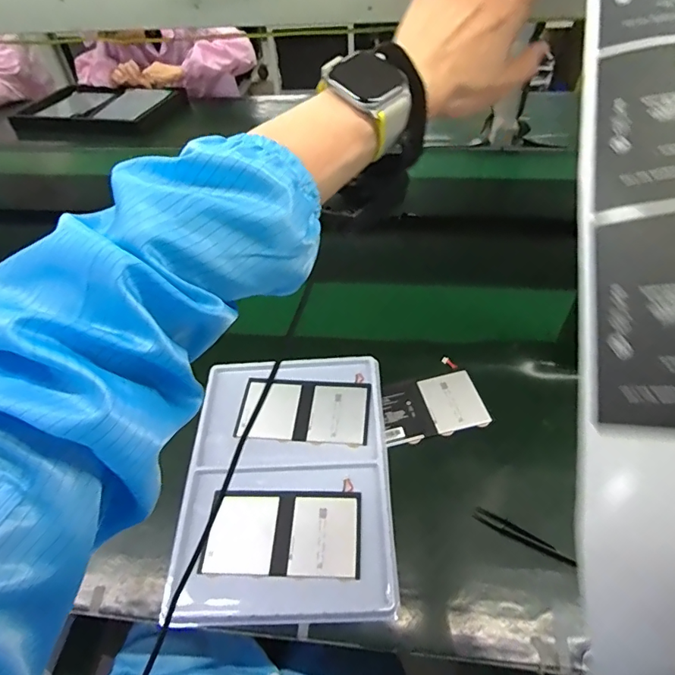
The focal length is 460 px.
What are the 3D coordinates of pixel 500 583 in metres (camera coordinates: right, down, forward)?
(0.170, 0.258, 0.483)

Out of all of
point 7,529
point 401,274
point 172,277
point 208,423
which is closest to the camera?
point 7,529

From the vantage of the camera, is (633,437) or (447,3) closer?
(633,437)

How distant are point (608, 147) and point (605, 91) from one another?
2.9 cm

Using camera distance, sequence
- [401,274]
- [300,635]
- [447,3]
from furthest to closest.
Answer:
[401,274], [300,635], [447,3]

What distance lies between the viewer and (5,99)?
4.972ft

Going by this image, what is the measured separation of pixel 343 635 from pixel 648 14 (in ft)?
1.722

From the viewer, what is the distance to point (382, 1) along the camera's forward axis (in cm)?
39.0

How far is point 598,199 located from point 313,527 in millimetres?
452

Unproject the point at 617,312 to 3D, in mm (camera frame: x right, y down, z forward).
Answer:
(102, -9, 167)

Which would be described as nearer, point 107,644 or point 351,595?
point 351,595

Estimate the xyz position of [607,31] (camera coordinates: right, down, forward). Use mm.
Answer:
(119, -134, 202)

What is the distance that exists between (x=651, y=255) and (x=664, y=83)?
0.076 m

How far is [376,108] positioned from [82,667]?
80.2cm

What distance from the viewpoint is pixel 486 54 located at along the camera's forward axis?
0.330 metres

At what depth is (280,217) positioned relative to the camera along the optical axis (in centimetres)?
24.4

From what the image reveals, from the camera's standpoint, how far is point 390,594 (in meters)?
0.469

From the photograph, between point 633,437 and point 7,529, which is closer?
point 633,437

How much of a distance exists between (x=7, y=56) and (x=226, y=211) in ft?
5.906

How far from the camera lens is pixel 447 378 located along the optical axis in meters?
0.647

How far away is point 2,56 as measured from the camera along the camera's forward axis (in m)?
1.466

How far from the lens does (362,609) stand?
461 mm

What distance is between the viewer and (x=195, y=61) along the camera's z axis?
136.3 centimetres
